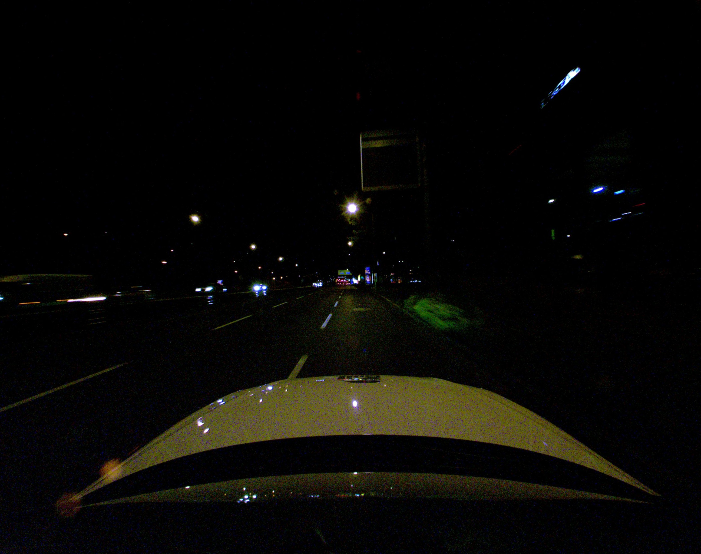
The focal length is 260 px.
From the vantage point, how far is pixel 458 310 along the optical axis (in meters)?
7.08

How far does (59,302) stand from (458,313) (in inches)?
1102

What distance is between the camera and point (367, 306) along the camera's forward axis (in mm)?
13536

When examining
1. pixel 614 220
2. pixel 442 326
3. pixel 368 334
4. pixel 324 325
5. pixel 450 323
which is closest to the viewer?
pixel 450 323

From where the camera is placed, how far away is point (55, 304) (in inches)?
763

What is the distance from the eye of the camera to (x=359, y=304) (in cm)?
1467

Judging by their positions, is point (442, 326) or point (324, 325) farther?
point (324, 325)

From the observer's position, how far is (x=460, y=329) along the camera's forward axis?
5.80 m

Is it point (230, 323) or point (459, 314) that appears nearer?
point (459, 314)

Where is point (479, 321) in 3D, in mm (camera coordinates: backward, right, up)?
(-5583, 2631, -971)

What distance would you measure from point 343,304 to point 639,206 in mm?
14907

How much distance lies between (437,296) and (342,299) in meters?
9.03

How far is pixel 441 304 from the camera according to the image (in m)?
8.15

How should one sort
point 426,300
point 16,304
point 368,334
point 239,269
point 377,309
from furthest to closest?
point 239,269, point 16,304, point 377,309, point 426,300, point 368,334

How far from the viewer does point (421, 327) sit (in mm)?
7830

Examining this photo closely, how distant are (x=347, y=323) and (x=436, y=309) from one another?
2935 millimetres

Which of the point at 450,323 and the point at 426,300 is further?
the point at 426,300

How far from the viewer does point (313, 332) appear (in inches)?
286

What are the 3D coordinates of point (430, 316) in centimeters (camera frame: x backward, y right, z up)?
(-756, 217, -117)

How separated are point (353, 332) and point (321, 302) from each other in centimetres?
922

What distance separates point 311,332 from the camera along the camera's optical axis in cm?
718

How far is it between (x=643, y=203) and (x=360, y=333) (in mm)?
14892

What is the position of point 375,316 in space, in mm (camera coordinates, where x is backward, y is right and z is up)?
(-10113, 770, -1555)
